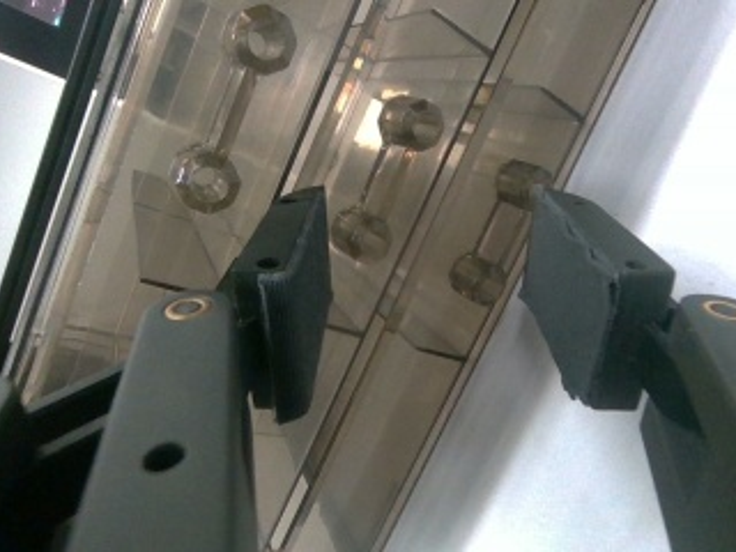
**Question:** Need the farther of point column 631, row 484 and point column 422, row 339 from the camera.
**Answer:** Point column 422, row 339.

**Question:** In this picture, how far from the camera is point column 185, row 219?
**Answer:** 93 millimetres.

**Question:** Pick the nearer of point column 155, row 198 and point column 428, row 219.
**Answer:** Point column 155, row 198.

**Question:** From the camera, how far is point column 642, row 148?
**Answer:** 112 millimetres.

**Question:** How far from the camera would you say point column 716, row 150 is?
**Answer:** 98 millimetres.

